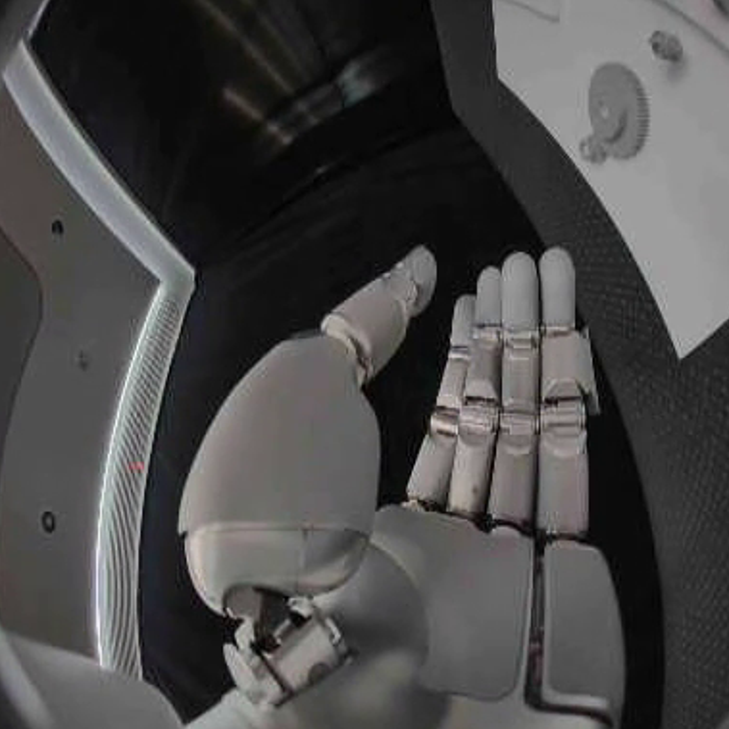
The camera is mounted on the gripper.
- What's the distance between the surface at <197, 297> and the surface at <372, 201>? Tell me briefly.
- Straight-line distance, the surface at <197, 297> to the surface at <372, 201>: 129.6 cm.
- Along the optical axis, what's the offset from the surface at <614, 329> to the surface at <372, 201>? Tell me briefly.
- The difference in camera distance, the surface at <372, 201> minus the surface at <614, 329>, is 94.6 cm.
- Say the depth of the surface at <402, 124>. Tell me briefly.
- The z-distance from the camera to the surface at <402, 124> is 109.8 cm.
